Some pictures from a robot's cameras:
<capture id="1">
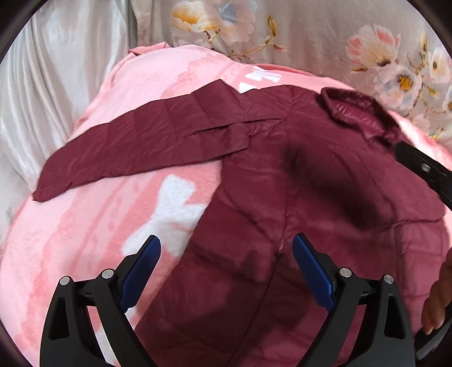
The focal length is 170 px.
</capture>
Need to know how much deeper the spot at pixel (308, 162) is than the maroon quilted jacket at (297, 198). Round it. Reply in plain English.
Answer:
The spot at pixel (308, 162) sits deeper in the scene than the maroon quilted jacket at (297, 198), by 0.03 m.
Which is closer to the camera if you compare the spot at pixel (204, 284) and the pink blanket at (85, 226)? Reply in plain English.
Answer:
Between the spot at pixel (204, 284) and the pink blanket at (85, 226), the one more in the foreground is the spot at pixel (204, 284).
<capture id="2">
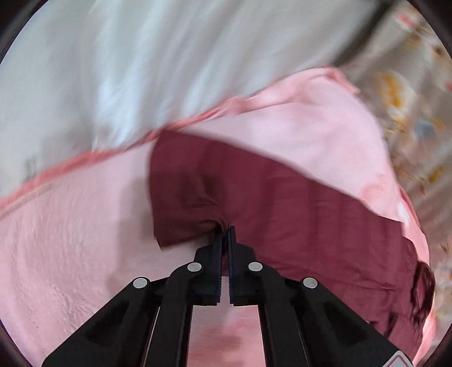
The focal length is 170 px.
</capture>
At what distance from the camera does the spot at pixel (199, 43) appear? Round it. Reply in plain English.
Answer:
Relative to the camera, the spot at pixel (199, 43) sits at a depth of 0.13 m.
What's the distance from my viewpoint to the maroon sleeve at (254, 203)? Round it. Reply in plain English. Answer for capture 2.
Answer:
The maroon sleeve at (254, 203) appears at a camera distance of 0.17 m.
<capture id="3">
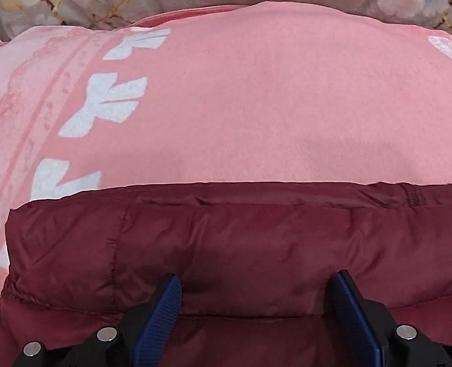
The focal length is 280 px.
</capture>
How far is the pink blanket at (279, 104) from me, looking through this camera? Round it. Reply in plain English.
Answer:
The range from the camera to the pink blanket at (279, 104) is 0.28 m.
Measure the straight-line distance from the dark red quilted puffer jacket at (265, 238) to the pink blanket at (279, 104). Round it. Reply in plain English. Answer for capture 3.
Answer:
The distance from the dark red quilted puffer jacket at (265, 238) to the pink blanket at (279, 104) is 0.19 m.
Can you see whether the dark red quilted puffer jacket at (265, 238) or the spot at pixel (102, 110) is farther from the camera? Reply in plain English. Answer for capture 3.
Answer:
Depth comparison of the dark red quilted puffer jacket at (265, 238) and the spot at pixel (102, 110): the farther is the spot at pixel (102, 110).
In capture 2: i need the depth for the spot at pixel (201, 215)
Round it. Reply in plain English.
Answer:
The spot at pixel (201, 215) lies at roughly 0.14 m from the camera.
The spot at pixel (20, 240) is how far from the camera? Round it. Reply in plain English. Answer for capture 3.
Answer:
By my estimate, the spot at pixel (20, 240) is 0.12 m from the camera.
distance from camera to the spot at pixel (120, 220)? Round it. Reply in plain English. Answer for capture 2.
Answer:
The spot at pixel (120, 220) lies at roughly 0.13 m from the camera.
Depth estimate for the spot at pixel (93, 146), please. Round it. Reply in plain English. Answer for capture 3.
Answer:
Measured from the camera, the spot at pixel (93, 146) is 0.26 m away.
